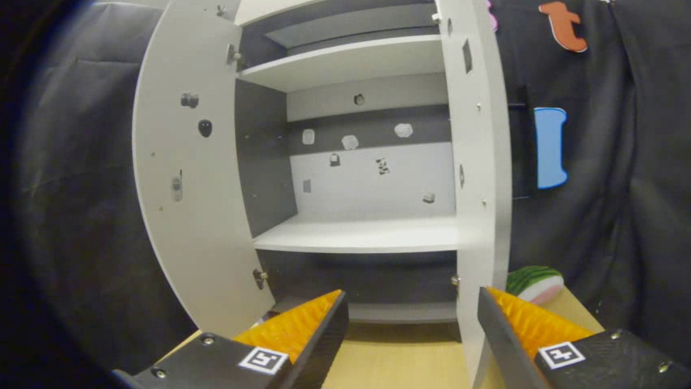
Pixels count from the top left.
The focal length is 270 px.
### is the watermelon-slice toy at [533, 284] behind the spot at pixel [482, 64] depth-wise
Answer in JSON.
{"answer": true}

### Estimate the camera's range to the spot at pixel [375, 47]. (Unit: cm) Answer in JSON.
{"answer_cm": 43.8}

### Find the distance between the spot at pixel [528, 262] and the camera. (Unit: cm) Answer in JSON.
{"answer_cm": 79.9}

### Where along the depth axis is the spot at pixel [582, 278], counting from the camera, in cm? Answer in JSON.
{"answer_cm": 73.3}

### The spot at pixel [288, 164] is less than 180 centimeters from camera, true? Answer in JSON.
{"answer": true}

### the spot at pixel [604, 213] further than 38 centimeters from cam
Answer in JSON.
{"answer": true}

